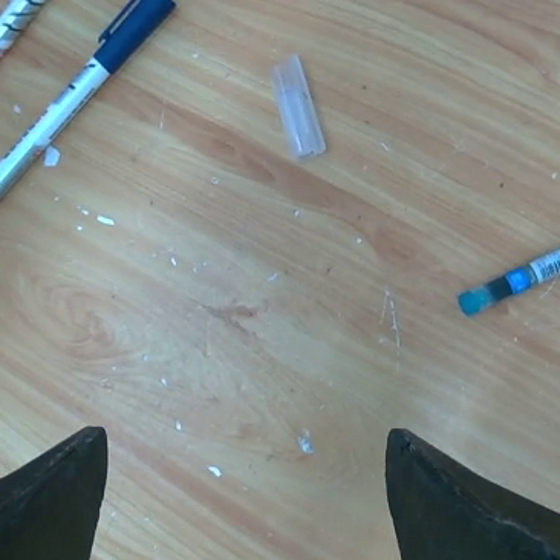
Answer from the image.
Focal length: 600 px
**how far from the blue pen cap are the gripper tips right now
Answer in a sentence.**
That's about 200 mm.

